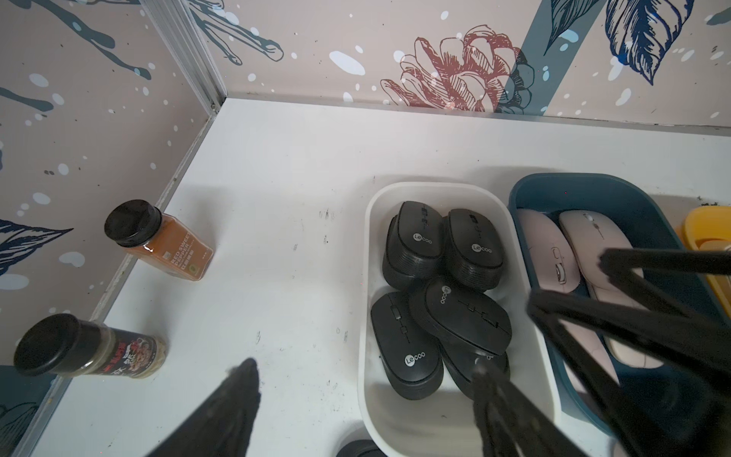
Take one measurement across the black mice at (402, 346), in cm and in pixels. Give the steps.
Physical span ~ 5.5 cm
Endpoints: (381, 352), (434, 338)
Span in the image = sqrt((434 - 381)**2 + (352 - 338)**2) = 55 px
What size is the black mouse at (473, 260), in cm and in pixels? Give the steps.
Physical span ~ 8.7 cm
Endpoints: (473, 288), (474, 211)
Span in the image = sqrt((474 - 473)**2 + (288 - 211)**2) = 77 px
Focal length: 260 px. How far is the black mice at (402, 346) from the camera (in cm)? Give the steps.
Depth = focal length * physical span / span in the image = 260 * 5.5 / 55 = 26.0 cm
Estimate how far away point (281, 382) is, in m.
0.269
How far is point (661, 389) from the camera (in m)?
0.256
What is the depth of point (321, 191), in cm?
38.4
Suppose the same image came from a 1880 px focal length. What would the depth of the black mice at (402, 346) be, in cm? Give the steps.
Depth = focal length * physical span / span in the image = 1880 * 5.5 / 55 = 188.0 cm
